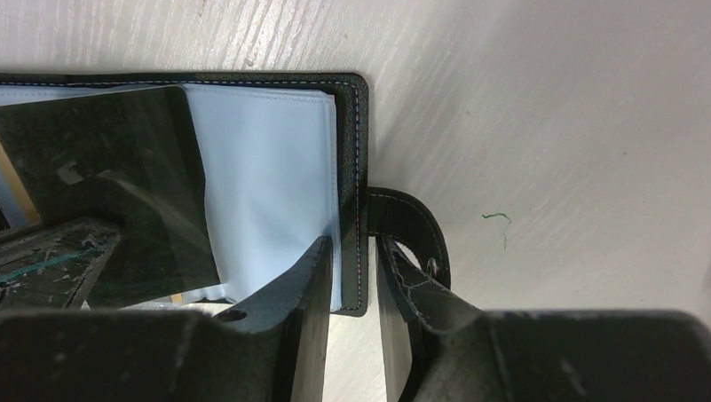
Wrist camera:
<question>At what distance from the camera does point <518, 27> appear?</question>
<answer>11.1 cm</answer>
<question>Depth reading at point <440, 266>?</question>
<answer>15.1 cm</answer>
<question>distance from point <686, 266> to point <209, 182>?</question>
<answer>18.3 cm</answer>
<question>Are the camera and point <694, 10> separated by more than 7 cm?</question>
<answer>yes</answer>
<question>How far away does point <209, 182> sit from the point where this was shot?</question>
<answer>14.4 cm</answer>
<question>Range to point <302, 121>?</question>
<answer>12.6 cm</answer>
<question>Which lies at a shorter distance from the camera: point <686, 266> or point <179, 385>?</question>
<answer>point <179, 385></answer>
